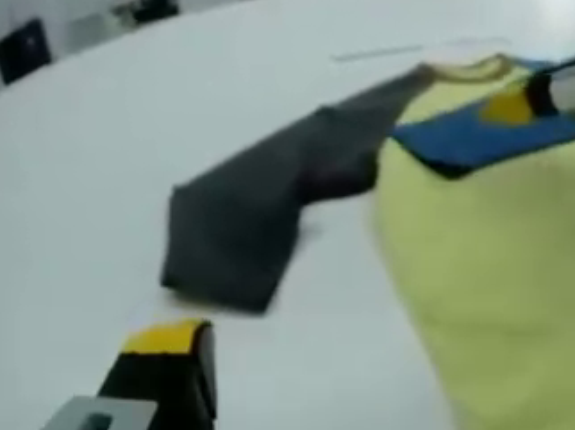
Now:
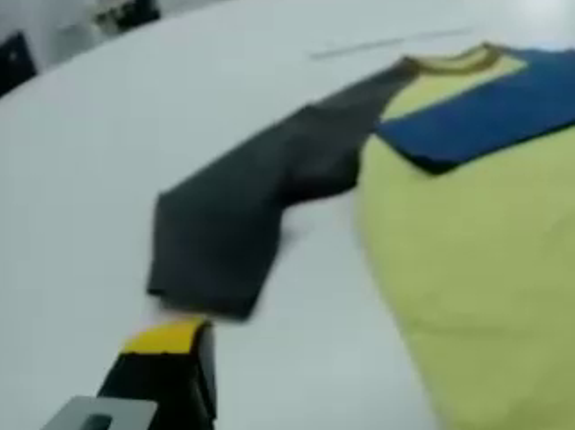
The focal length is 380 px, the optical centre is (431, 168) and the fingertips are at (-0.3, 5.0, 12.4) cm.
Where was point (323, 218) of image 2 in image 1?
[340, 217]
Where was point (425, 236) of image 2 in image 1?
[440, 237]
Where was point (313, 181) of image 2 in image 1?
[331, 181]
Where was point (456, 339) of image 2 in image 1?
[469, 337]
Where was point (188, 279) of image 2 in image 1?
[202, 273]
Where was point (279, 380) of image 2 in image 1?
[293, 373]
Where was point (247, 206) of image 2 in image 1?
[264, 203]
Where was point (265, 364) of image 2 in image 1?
[279, 358]
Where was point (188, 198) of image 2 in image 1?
[204, 194]
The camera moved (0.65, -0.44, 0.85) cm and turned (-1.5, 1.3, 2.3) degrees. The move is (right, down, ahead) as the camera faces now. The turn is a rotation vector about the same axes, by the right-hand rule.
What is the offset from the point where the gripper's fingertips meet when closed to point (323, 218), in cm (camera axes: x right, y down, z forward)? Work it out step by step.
Same point in image 1: (340, 217)
Lens distortion: too large to triangulate
Depth ≈ 27.3 cm
Right of the camera ≈ -8.1 cm
Down from the camera ≈ 3.7 cm
Offset = (right, down, depth) - fingertips = (-8.1, 3.7, 27.3) - (-0.3, 5.0, 12.4) = (-7.8, -1.3, 14.9) cm
Between the fingers? no
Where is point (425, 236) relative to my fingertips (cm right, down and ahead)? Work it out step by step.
Same point in image 1: (440, 237)
Lens distortion: small
With the camera's turn undone = (440, 237) rotated by (1.5, -1.3, -2.3) degrees = (434, 227)
Parallax in x = 434 - 425 = 9 px, too small to triangulate
Depth ≈ 25.7 cm
Right of the camera = (x - centre x) * depth / focal length = (425 - 431) * 25.7 / 380 = -0.4 cm
Down from the camera = (y - centre y) * depth / focal length = (236 - 168) * 25.7 / 380 = 4.6 cm
Offset = (right, down, depth) - fingertips = (-0.4, 4.6, 25.7) - (-0.3, 5.0, 12.4) = (-0.1, -0.4, 13.3) cm
Between the fingers? no
